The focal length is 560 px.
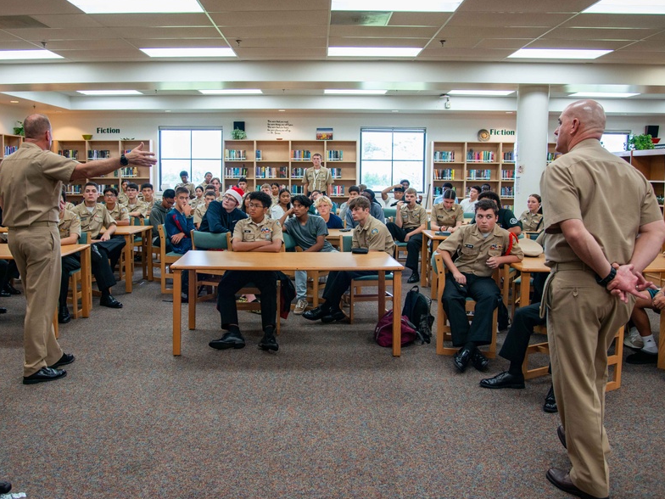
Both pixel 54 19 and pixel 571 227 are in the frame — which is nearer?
pixel 571 227

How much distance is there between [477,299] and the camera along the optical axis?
12.8 feet

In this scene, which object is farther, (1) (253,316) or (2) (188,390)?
(1) (253,316)

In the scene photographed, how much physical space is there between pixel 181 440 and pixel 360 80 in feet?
22.7

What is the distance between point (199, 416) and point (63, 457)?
692 millimetres

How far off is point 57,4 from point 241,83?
3486 millimetres

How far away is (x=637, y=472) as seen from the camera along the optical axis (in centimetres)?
247

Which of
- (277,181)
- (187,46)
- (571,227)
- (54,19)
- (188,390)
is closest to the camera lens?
(571,227)

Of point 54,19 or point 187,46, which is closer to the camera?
point 54,19

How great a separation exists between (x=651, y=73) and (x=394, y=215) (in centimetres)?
442

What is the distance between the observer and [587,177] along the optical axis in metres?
2.12

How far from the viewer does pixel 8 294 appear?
19.4 feet

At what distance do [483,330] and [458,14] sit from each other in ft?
12.5

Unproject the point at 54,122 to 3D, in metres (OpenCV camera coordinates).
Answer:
(-6.64, -3.03, 12.94)

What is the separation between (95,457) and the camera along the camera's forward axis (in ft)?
8.02

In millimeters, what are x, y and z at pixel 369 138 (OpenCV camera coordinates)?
(878, -2661, 13380)

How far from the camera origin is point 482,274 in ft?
13.3

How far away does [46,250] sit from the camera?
3270 millimetres

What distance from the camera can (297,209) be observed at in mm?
5435

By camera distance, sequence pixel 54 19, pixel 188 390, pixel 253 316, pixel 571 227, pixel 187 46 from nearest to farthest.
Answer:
pixel 571 227 → pixel 188 390 → pixel 253 316 → pixel 54 19 → pixel 187 46

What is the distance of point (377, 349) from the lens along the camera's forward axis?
166 inches

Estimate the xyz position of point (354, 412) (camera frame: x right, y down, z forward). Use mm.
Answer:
(114, 876, 3038)

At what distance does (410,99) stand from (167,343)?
933 centimetres
